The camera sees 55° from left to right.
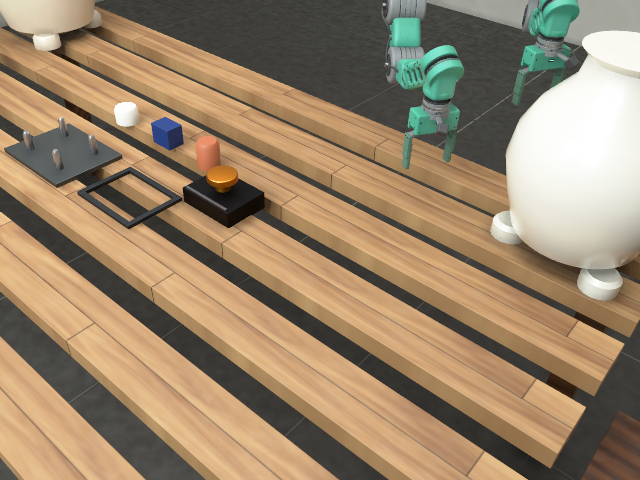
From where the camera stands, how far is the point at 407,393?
80.32 inches

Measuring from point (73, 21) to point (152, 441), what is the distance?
159.2 cm

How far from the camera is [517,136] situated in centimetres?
134.6

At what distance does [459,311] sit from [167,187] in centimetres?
83.6

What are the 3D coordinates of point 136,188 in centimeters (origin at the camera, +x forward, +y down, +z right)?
(165.2, -13.8, -49.3)

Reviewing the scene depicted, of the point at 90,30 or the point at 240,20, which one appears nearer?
the point at 90,30

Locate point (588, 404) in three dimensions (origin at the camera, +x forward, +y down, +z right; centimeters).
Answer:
(203.2, 54.4, 88.8)

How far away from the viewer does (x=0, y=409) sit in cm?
110.0

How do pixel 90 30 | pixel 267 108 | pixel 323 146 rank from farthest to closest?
pixel 90 30 > pixel 267 108 > pixel 323 146

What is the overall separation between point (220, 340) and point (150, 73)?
4.332 ft

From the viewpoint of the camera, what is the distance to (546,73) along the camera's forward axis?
412.3 centimetres

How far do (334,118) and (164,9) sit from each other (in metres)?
3.404

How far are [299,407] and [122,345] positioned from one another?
14.80 inches

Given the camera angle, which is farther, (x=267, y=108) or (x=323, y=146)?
(x=267, y=108)

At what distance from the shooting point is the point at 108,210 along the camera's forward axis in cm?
155.1

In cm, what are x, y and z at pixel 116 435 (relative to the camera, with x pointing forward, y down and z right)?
(187.9, 59.8, -62.3)

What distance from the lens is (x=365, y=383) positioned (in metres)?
1.174

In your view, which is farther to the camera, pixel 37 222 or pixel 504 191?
pixel 37 222

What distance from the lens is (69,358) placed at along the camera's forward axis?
6.902ft

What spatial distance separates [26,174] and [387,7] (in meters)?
1.098

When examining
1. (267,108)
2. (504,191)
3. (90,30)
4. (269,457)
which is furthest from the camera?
(90,30)

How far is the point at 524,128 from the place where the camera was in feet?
4.359

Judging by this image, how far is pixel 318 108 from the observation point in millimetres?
2051
